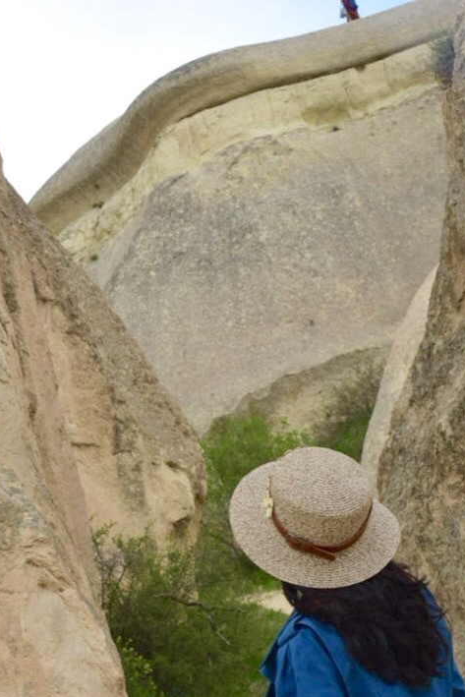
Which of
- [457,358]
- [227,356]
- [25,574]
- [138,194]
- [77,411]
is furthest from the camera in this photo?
[138,194]

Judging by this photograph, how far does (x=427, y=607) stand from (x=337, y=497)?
24 centimetres

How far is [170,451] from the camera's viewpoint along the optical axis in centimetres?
916

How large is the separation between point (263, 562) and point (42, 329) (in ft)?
15.7

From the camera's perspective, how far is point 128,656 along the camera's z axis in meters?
7.78

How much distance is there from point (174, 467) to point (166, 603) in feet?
3.57

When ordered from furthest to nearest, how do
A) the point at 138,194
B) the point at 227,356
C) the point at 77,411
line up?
the point at 138,194 → the point at 227,356 → the point at 77,411

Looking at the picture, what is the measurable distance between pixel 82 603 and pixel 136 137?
1747 cm

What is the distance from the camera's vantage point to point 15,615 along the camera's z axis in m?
4.22

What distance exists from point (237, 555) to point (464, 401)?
6711mm

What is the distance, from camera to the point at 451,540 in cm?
558

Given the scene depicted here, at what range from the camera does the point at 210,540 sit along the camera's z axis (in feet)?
36.8

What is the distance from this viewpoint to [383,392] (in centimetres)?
1271

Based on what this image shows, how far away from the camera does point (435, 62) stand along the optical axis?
794 inches

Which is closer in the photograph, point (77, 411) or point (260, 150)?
point (77, 411)

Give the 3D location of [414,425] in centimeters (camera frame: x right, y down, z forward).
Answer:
(77, 32, 614)

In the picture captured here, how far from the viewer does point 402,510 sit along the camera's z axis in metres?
5.94

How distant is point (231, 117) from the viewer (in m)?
20.7

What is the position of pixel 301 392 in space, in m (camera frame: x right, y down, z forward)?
(0.81, 0.52, 17.03)

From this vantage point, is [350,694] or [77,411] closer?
[350,694]

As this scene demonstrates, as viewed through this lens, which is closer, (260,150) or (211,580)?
(211,580)

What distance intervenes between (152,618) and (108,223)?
45.2 ft

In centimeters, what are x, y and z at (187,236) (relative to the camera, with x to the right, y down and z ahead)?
(-60, -149, 1924)
